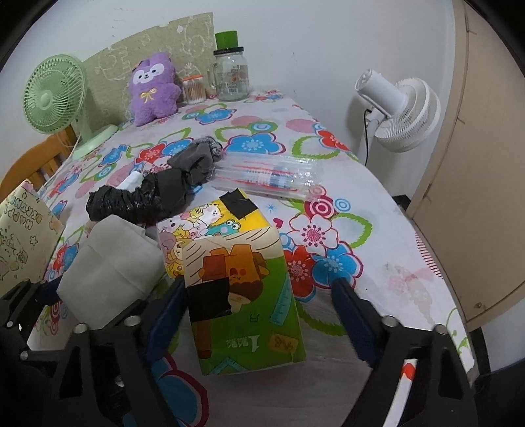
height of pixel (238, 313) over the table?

Its height is 3.4 cm.

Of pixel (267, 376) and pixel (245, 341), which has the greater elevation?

Pixel (245, 341) is higher.

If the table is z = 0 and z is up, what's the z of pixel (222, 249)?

Its height is 4.4 cm.

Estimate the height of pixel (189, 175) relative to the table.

It's 2.1 cm up.

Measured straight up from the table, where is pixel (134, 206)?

It's 2.6 cm up.

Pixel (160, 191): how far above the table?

Its height is 2.9 cm.

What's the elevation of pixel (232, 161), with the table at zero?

Its height is 2.4 cm.

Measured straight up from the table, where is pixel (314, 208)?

It's 0.0 cm up.

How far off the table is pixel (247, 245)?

Its height is 4.4 cm.

